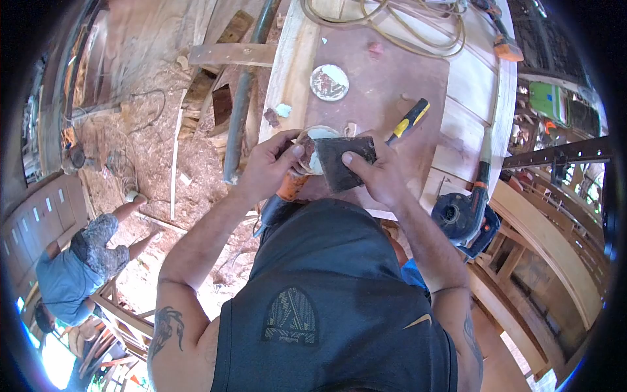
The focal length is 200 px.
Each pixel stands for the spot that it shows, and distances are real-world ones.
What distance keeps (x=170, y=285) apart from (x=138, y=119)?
5.410 feet

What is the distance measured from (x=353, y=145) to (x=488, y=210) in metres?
0.458

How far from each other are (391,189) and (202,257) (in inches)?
13.18

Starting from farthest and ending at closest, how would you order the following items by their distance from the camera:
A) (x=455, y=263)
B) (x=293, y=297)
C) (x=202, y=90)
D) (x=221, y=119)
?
(x=221, y=119), (x=202, y=90), (x=455, y=263), (x=293, y=297)

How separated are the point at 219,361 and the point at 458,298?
37.9 cm

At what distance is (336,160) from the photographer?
338 mm

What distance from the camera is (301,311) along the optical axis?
17.9 cm

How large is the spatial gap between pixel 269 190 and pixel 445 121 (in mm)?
493

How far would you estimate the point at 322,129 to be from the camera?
0.323m

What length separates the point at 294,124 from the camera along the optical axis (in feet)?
1.428

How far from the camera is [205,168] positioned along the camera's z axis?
1304mm

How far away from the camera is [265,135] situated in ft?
1.439

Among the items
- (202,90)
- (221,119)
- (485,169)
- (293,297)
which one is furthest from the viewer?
(221,119)

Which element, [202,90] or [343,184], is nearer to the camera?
[343,184]

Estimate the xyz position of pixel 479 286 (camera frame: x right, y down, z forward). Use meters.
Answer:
(1.574, 0.815, 1.258)

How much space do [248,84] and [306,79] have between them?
18.6 cm

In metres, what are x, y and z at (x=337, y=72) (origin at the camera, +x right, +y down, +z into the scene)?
(0.055, -0.277, 0.387)

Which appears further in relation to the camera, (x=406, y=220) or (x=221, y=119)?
(x=221, y=119)

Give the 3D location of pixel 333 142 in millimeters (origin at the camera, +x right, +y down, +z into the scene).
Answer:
(33, -88, 321)

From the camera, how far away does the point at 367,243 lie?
287 millimetres

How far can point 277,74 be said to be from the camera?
389mm

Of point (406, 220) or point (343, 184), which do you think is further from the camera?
point (343, 184)

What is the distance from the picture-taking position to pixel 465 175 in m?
0.511
